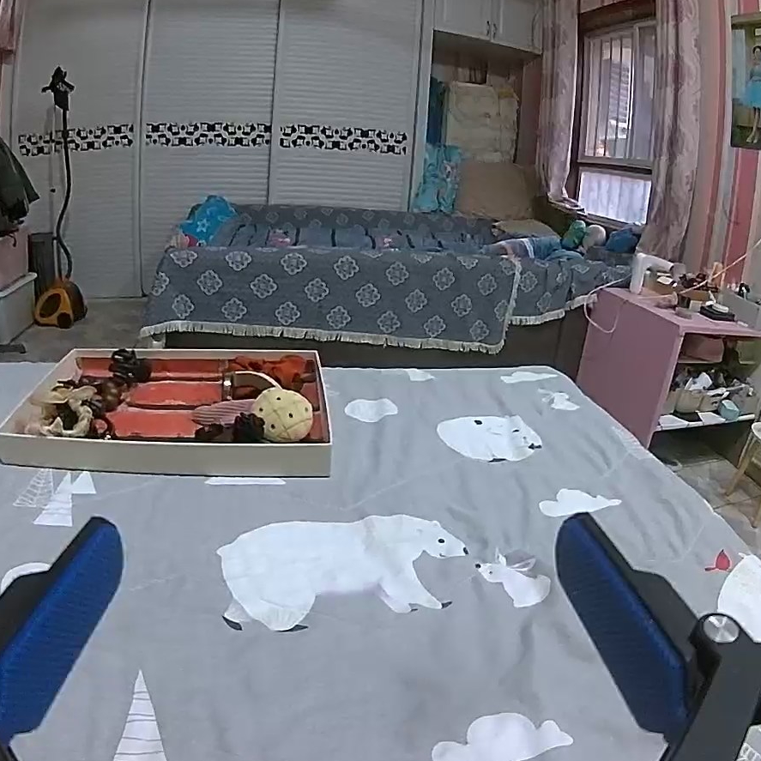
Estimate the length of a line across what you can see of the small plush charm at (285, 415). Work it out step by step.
Actual span ≈ 5.6 cm
Edge pixels: (255, 415), (312, 415)
Apparent span = 312 - 255 = 57 px
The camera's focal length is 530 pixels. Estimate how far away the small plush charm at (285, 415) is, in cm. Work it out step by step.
Distance from the camera = focal length × actual span / apparent span = 530 × 5.6 / 57 = 52.1 cm
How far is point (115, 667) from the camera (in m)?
0.257
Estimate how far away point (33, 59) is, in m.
2.864
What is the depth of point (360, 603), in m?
0.327
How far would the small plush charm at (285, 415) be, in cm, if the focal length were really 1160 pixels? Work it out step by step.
Distance from the camera = focal length × actual span / apparent span = 1160 × 5.6 / 57 = 114.0 cm
